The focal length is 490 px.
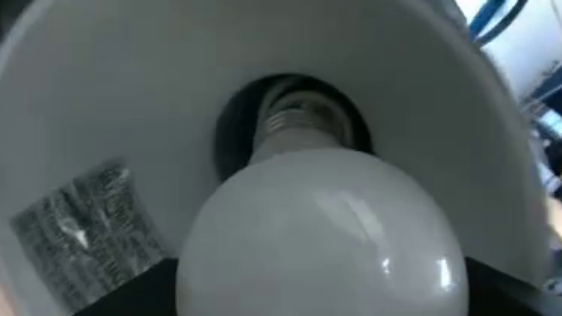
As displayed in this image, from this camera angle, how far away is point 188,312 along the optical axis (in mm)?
84

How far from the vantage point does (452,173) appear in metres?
0.138

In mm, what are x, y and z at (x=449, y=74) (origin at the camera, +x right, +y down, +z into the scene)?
(41, -20, 122)

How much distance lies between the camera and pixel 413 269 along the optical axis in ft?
0.261

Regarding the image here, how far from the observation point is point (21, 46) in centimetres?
12.2

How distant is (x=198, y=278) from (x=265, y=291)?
0.013m

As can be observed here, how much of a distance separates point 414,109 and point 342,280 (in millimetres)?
75

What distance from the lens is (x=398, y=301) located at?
7.7cm

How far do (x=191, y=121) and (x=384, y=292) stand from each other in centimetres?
10.4

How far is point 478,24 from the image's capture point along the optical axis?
4480 millimetres

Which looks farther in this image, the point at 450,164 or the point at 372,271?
the point at 450,164

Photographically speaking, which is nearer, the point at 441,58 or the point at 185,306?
the point at 185,306

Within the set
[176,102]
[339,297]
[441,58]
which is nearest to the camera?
[339,297]

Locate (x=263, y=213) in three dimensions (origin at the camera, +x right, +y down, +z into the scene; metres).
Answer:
(-0.003, 0.010, 0.083)

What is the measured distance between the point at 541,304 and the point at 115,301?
0.229ft

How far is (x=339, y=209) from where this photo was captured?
0.082 m

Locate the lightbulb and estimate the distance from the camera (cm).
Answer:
[313, 297], 7.7 cm

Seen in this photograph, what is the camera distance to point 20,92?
5.07 inches
